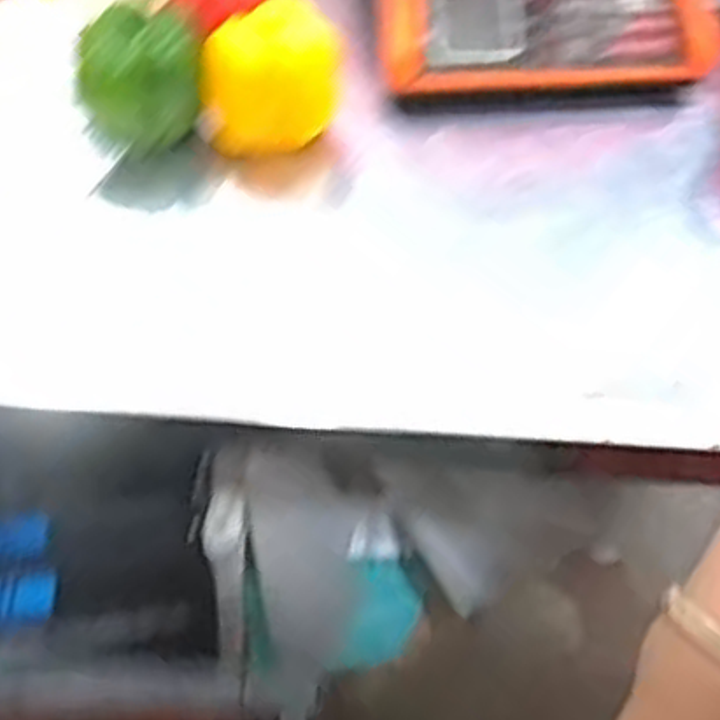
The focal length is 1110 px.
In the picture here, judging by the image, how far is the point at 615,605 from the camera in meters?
1.10

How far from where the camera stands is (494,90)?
2.505ft

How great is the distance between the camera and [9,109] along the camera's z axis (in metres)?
0.70

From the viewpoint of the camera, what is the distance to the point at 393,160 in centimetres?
75.9

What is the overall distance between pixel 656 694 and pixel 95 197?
478mm

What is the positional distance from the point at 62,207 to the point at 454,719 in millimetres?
616

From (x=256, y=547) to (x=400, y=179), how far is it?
361 millimetres

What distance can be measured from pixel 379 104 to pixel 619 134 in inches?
6.72

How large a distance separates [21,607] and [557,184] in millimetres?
464

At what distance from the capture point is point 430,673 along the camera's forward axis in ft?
3.54

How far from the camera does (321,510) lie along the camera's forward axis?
0.96 metres

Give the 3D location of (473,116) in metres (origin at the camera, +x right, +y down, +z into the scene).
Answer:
(0.079, -0.169, 0.764)

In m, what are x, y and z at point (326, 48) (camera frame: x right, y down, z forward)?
(-0.021, -0.198, 0.687)

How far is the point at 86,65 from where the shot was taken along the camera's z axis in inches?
26.30

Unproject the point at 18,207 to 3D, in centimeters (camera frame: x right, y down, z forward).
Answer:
(-22.1, -9.8, 69.8)

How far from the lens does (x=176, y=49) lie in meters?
0.68

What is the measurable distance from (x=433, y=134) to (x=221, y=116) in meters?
0.15

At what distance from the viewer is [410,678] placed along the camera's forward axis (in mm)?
1077
